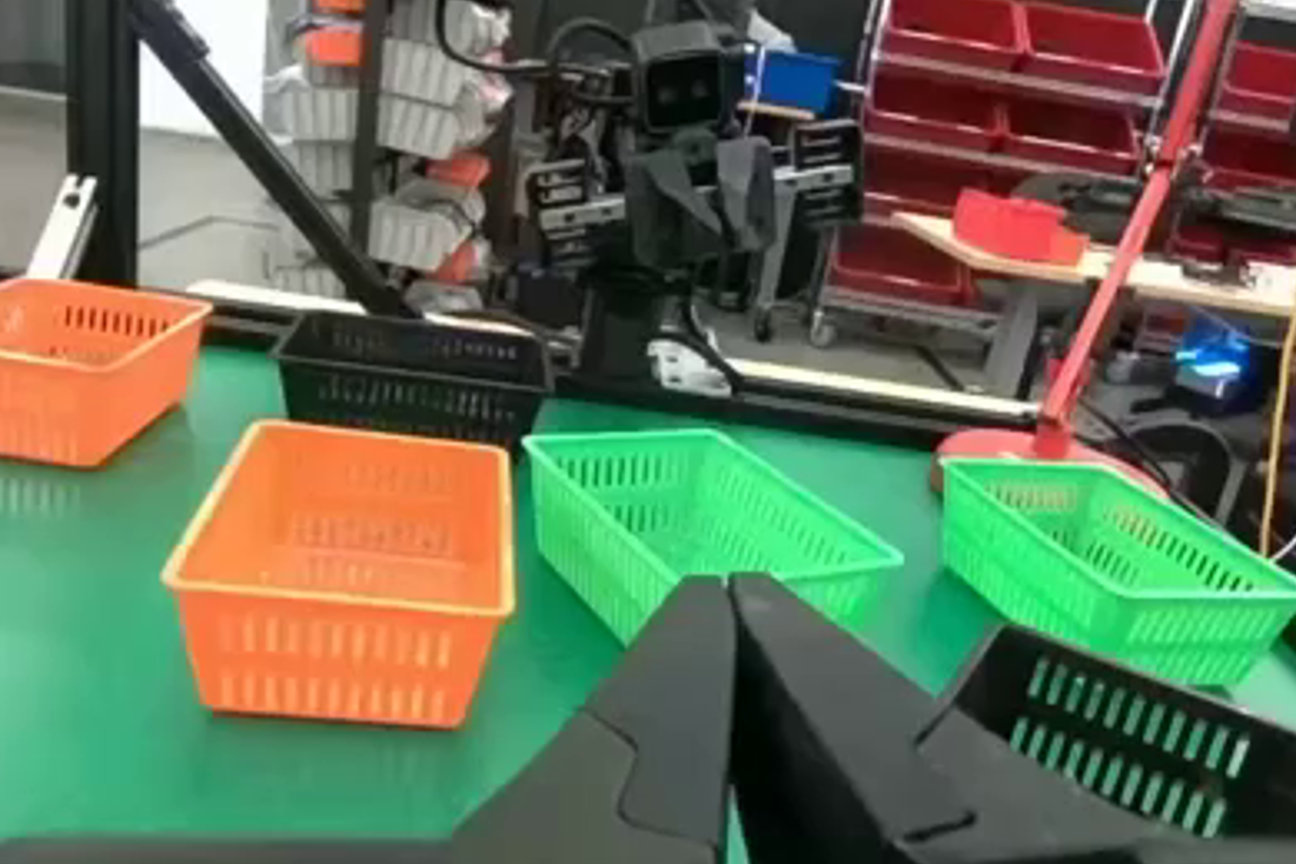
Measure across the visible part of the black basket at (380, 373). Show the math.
True size ≈ 13.7 cm
Edges: (279, 360), (543, 395)
Size in the image = √((543 - 279)² + (395 - 360)²) = 266 px
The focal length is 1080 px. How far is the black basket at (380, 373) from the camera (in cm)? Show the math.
Depth = focal length · true size / size in the image = 1080 · 13.7 / 266 = 55.6 cm
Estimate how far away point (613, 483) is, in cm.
51.1
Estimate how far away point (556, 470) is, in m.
0.462
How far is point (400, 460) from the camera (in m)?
0.465
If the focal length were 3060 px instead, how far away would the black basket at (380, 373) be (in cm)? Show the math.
Depth = focal length · true size / size in the image = 3060 · 13.7 / 266 = 157.6 cm
